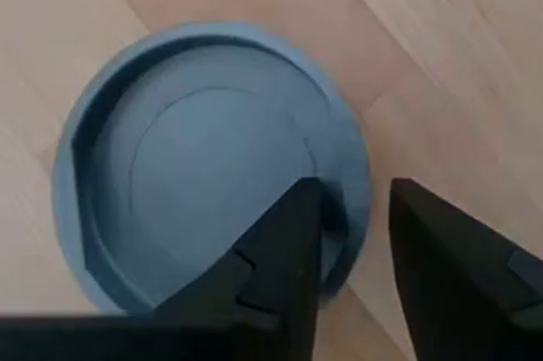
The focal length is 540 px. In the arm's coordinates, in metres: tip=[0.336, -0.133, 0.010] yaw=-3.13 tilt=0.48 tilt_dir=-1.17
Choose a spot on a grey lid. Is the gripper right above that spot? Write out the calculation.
Grey lid: at (211, 118)
Going straight down, the gripper lands at: (365, 208)
Offset right in the image ≈ -0.034 m
Offset up in the image ≈ 0.018 m
Image right, in the arm's axes = (cos(yaw), sin(yaw)) = (cos(-3.13), sin(-3.13)) = (-1.000, -0.012)
Image up, in the arm's axes = (-sin(yaw), cos(yaw)) = (0.012, -1.000)
Move = offset right · image right + offset up · image up = -0.034 · (-1.000, -0.012) + 0.018 · (0.012, -1.000) = (0.034, -0.018) m
New position = tip + move = (0.336, -0.133) + (0.034, -0.018) = (0.370, -0.151) m
Distance to move = √(0.034² + (-0.018)²) = 0.038 m
Lined up (within 0.02 m)? 0.038 ≥ 0.02, so no
